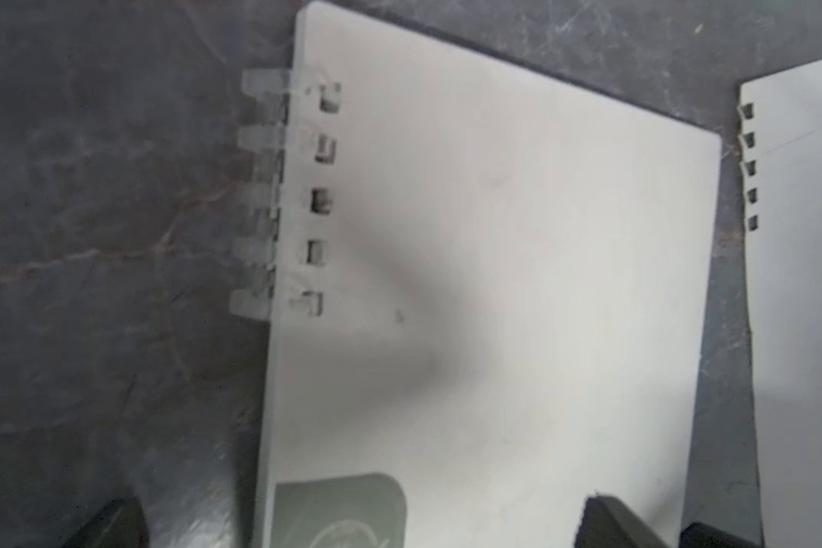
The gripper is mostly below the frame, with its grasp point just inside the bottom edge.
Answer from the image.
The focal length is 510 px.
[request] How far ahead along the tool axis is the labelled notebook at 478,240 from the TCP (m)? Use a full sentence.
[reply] In the gripper's forward direction, the gap from the tips to the labelled notebook at 478,240 measures 0.055 meters.
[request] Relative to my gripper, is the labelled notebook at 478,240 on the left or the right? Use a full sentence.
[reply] The side of the gripper that the labelled notebook at 478,240 is on is the right.
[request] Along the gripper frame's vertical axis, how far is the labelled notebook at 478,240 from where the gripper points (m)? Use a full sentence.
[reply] For the arm to point straight at the labelled notebook at 478,240, its up/down shift in gripper coordinates is 0.030 meters up.
